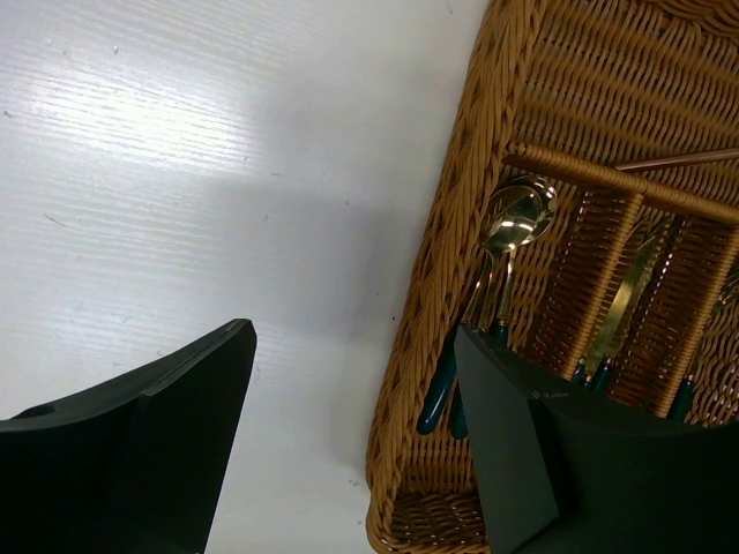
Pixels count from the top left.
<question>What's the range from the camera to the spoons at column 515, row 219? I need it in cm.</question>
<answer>Close to 28.4 centimetres.</answer>
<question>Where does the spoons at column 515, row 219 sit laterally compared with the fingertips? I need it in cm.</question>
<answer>Something like 9.7 centimetres right.</answer>
